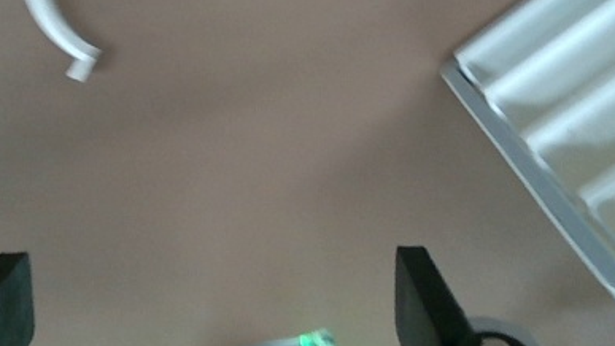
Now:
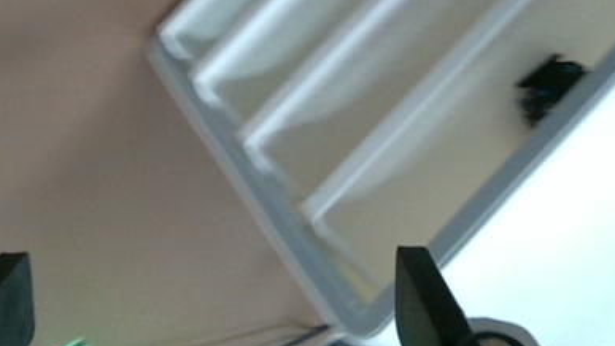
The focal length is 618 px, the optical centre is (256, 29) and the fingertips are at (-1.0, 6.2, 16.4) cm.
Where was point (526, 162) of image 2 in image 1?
out of view
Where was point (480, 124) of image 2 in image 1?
out of view
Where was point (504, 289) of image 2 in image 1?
out of view
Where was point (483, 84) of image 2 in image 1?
out of view
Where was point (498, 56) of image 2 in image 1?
out of view
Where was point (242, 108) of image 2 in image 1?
[518, 124]
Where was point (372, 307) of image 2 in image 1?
out of view
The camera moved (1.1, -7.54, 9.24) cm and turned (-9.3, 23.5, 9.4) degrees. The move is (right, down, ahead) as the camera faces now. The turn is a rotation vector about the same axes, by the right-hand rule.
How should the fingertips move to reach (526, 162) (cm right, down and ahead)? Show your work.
Same point in image 1: out of view, so can't triangulate
Depth ≈ 24.9 cm
Right of the camera = (x − centre x) × depth ÷ focal length = (526 − 256) × 24.9 ÷ 618 = 10.9 cm
Down from the camera = (y − centre y) × depth ÷ focal length = (162 − 29) × 24.9 ÷ 618 = 5.4 cm
Offset = (right, down, depth) − fingertips = (10.9, 5.4, 24.9) − (-1.0, 6.2, 16.4) = (11.9, -0.8, 8.5) cm
Between the fingers? no
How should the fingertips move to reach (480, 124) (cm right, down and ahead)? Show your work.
Same point in image 1: out of view, so can't triangulate
Depth ≈ 33.4 cm
Right of the camera = (x − centre x) × depth ÷ focal length = (480 − 256) × 33.4 ÷ 618 = 12.1 cm
Down from the camera = (y − centre y) × depth ÷ focal length = (124 − 29) × 33.4 ÷ 618 = 5.1 cm
Offset = (right, down, depth) − fingertips = (12.1, 5.1, 33.4) − (-1.0, 6.2, 16.4) = (13.1, -1.1, 17.0) cm
Between the fingers? no
